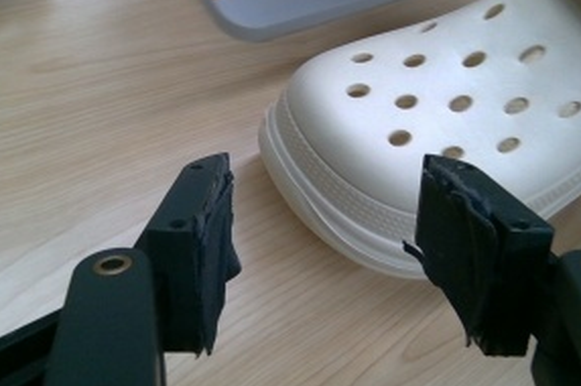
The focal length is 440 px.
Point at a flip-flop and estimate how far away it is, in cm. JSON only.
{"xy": [517, 86], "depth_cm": 18.8}
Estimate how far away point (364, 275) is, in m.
0.233
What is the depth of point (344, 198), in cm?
18.2
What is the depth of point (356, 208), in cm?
18.1
